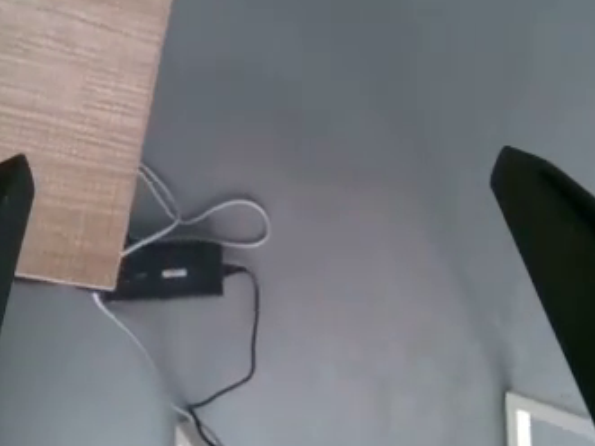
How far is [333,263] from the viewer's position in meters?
1.20

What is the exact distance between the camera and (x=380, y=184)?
4.111 feet

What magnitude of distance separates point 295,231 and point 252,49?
1.216 ft

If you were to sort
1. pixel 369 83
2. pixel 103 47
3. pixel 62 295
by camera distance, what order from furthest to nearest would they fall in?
pixel 369 83
pixel 62 295
pixel 103 47

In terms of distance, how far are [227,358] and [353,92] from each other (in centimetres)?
59.6

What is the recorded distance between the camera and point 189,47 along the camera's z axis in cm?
110.2

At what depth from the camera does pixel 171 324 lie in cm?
104.9

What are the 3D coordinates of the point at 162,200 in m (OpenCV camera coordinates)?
(-0.251, -0.042, 1.061)

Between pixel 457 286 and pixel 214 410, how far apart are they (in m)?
0.58

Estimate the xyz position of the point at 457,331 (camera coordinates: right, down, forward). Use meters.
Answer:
(0.330, 0.229, 1.307)

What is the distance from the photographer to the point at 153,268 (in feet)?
3.39

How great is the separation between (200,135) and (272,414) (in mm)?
544

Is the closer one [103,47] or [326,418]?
[103,47]

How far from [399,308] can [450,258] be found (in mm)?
163

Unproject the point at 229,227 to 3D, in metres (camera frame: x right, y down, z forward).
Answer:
(-0.133, 0.008, 1.108)

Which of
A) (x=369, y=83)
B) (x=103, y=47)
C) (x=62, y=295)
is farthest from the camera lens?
(x=369, y=83)

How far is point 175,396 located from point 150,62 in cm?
85.5

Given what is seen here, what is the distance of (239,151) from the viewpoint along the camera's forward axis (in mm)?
1131

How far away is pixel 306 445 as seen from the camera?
3.760 ft

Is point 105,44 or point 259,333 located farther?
point 259,333

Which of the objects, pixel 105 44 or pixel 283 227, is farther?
pixel 283 227

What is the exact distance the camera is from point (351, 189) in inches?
48.21

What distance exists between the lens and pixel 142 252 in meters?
1.03
